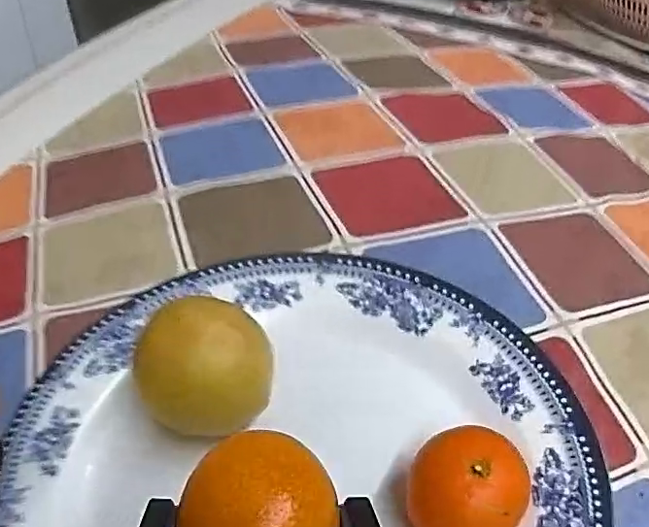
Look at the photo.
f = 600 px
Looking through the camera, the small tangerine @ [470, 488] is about 16.3 cm away.
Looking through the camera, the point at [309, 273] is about 25.9 cm away.
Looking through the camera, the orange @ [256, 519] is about 9.7 cm away.
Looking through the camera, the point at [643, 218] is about 31.9 cm away.
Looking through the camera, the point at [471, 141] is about 37.1 cm away.
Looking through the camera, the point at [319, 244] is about 29.3 cm away.
